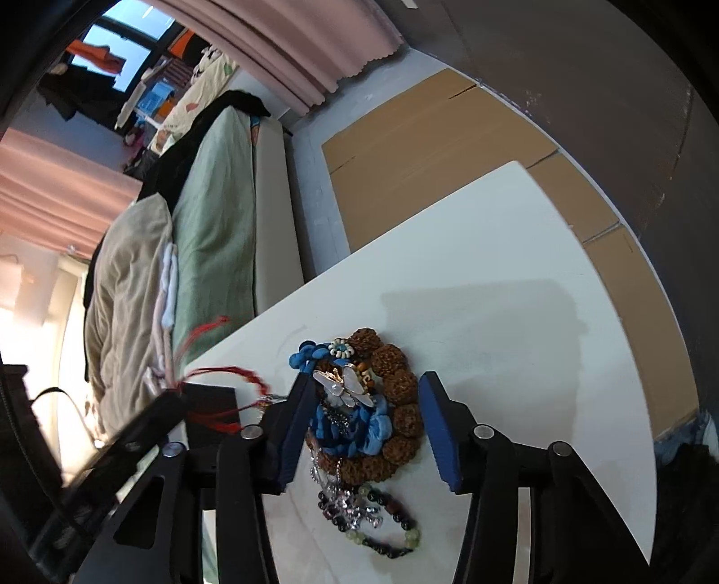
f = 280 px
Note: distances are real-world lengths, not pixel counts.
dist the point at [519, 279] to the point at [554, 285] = 0.8 in
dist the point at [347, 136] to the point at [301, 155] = 10.9 in
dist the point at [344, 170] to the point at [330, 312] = 35.2 in
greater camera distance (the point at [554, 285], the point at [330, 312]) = the point at [330, 312]
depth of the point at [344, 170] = 36.6 in
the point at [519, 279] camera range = 5.0 in
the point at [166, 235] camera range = 20.3 in
